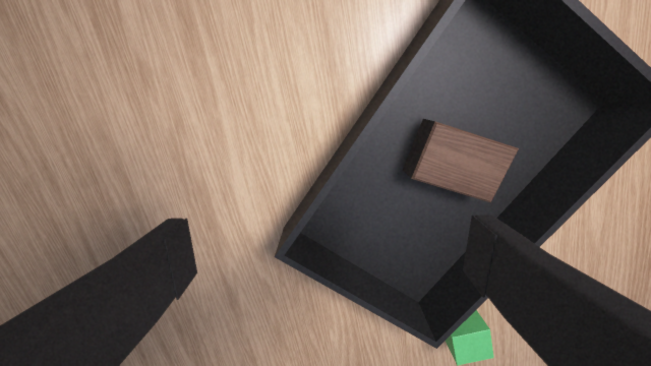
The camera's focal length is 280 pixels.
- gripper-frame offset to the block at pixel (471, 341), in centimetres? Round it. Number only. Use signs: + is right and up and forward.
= [12, -14, 9]
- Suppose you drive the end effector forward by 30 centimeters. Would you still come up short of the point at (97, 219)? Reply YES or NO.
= NO
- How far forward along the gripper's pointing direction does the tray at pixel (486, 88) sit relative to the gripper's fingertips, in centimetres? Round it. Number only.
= 13
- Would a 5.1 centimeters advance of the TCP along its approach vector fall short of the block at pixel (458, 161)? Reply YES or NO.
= YES
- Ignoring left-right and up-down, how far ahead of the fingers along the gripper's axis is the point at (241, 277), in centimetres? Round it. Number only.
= 13
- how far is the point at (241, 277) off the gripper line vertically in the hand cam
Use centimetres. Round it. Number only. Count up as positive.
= -11
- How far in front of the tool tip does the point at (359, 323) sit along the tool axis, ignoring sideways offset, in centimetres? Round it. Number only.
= 13
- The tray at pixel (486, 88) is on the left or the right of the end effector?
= right
